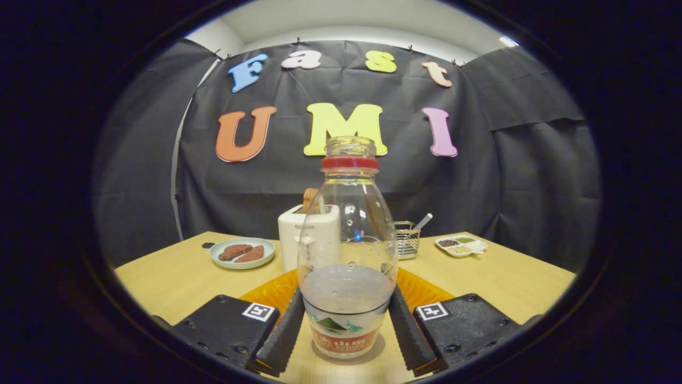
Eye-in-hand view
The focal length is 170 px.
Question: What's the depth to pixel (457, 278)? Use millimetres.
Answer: I'd say 313 millimetres.

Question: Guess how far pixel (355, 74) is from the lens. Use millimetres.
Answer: It's roughly 673 millimetres from the lens.

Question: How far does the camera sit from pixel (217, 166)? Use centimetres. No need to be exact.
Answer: Estimated at 64 centimetres.

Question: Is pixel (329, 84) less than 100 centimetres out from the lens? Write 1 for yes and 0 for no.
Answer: 1

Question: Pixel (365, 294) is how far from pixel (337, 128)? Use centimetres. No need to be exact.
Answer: Around 71 centimetres.

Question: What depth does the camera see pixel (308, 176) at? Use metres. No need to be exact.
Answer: It's roughly 0.67 metres from the lens.

